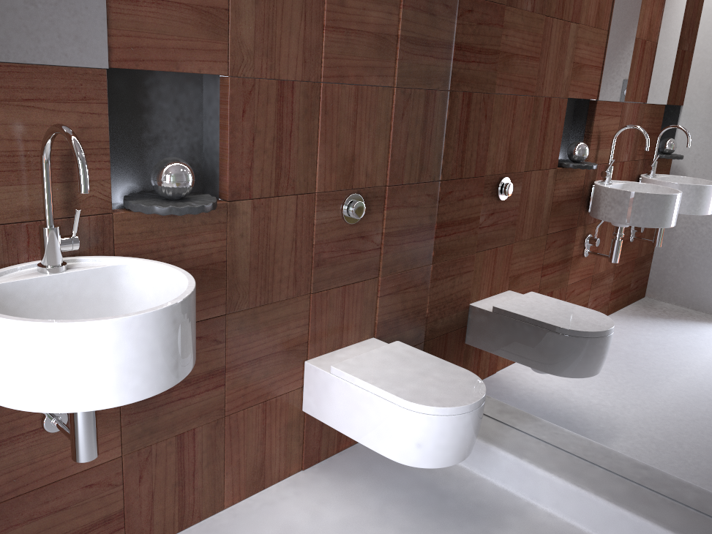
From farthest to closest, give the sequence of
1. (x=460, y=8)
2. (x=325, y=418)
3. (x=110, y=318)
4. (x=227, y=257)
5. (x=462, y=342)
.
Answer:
(x=462, y=342) → (x=460, y=8) → (x=325, y=418) → (x=227, y=257) → (x=110, y=318)

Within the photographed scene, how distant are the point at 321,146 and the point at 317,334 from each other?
60cm

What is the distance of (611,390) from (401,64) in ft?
4.03

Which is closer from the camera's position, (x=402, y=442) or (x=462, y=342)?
(x=402, y=442)

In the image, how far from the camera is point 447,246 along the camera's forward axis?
2.39 m

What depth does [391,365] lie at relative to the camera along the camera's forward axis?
2.03 m

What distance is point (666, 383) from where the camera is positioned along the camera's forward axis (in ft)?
6.28

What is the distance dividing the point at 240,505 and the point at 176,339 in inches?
38.9

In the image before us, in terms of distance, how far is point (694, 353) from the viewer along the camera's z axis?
6.06 ft

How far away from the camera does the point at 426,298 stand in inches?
97.5

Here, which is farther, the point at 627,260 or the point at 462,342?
the point at 462,342

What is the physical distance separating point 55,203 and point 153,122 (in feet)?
1.17

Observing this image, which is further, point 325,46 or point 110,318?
point 325,46

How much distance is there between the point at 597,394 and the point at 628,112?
880mm

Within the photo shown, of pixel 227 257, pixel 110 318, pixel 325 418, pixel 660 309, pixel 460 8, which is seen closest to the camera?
pixel 110 318

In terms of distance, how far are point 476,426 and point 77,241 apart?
3.86 feet

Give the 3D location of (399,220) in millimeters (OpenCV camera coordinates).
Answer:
(152, -161, 2247)

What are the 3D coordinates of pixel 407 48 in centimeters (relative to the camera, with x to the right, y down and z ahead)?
(17, -70, 207)

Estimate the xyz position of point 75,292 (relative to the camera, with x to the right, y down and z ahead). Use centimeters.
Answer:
(-60, 5, 139)

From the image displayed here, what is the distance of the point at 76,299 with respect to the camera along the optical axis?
139 cm

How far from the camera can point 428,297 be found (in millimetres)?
2486

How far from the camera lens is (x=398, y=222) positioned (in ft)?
7.36

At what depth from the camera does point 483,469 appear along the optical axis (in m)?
2.24
